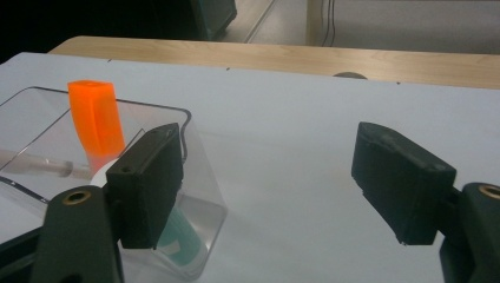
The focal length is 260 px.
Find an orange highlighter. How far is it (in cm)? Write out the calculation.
Location: (92, 99)
Opposite edges: (75, 128), (119, 120)
Span in the image = sqrt((119 - 75)^2 + (128 - 120)^2) = 45 px
Real span ≈ 2.3 cm
Distance = focal length * real span / span in the image = 260 * 2.3 / 45 = 13.3 cm
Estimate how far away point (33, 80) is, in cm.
37.8
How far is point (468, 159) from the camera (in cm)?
20.7
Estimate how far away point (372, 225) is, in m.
0.182
